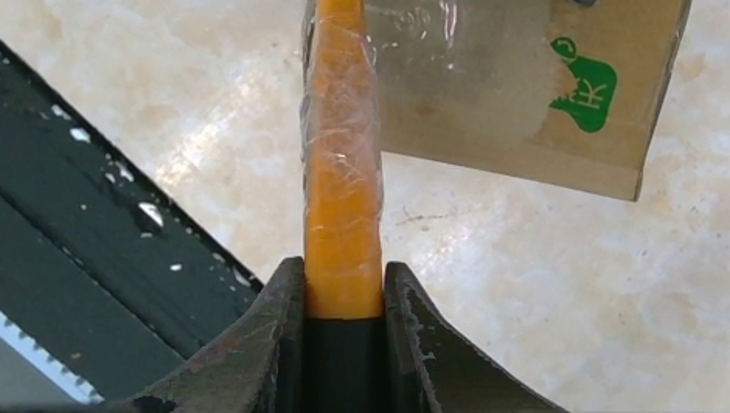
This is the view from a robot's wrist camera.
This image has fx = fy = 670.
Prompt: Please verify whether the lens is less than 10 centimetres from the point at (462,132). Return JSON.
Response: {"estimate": false}

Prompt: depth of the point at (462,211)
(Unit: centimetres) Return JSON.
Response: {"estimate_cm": 41.3}

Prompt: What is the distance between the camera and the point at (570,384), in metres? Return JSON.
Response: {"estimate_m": 0.440}

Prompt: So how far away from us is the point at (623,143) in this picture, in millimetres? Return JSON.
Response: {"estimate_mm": 224}

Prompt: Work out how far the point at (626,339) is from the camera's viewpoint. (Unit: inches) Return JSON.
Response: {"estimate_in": 17.1}

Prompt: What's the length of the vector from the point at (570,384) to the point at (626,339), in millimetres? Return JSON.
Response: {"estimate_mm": 46}

